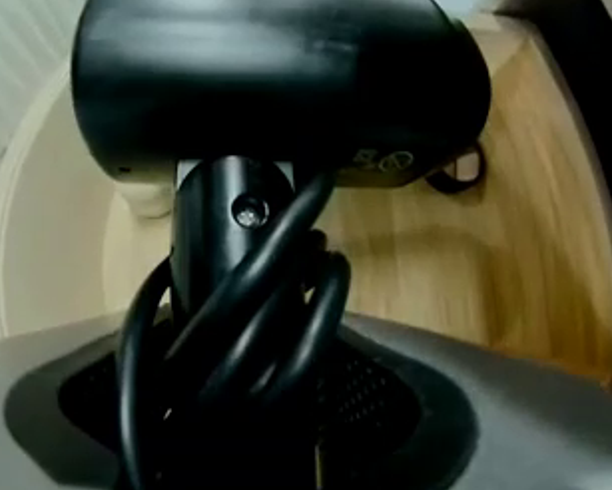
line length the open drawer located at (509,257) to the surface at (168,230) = 9.8 inches
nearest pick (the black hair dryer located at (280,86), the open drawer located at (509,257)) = The black hair dryer
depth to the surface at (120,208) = 7.6 inches
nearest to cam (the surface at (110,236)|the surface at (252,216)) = The surface at (252,216)
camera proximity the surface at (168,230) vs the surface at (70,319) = The surface at (70,319)
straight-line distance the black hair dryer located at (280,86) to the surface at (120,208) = 7.0 inches
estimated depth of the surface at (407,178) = 4.5 inches
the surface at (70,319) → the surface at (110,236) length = 2.7 inches
